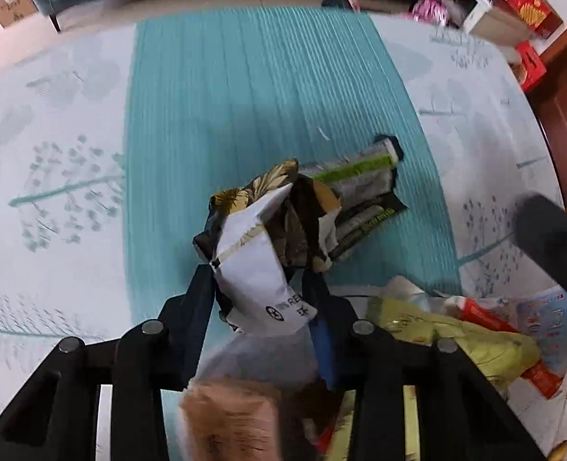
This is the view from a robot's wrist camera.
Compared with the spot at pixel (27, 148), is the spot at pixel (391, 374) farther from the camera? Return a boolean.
False
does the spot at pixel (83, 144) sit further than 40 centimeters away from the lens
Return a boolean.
False
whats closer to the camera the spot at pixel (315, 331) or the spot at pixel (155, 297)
The spot at pixel (315, 331) is nearer the lens.
